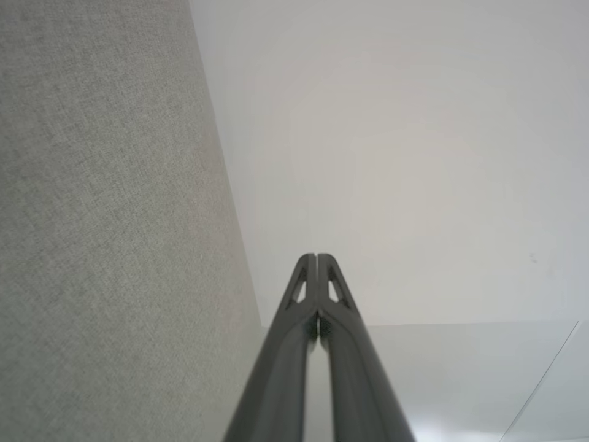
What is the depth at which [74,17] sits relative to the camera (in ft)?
0.56

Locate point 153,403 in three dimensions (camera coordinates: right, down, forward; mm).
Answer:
(-107, 139, 241)

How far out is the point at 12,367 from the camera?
141 millimetres

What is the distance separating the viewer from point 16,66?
0.462 ft

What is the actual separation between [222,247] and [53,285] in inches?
9.19

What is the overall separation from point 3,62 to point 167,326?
0.20 metres

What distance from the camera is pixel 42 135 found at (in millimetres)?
155

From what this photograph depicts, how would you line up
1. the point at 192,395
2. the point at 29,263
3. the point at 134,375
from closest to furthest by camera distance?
1. the point at 29,263
2. the point at 134,375
3. the point at 192,395

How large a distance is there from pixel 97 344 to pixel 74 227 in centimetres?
7.1

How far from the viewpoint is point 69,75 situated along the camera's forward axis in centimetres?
16.8

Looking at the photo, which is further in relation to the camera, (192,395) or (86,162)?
(192,395)

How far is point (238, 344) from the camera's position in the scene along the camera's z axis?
442 millimetres

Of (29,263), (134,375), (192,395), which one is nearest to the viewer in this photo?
(29,263)

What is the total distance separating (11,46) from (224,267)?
0.962ft

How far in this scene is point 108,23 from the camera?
19.7 cm

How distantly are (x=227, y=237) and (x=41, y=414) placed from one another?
0.887ft

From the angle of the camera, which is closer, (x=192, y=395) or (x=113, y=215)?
(x=113, y=215)

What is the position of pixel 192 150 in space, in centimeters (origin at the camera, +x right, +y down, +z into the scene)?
(-10.2, -7.2, 31.3)

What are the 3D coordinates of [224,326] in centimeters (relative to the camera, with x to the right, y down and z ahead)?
(-8.6, 13.3, 39.1)

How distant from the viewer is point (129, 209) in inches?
8.49

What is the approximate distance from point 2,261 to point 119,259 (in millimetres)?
70

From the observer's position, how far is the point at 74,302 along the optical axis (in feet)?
0.57

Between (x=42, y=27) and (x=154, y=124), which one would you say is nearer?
(x=42, y=27)
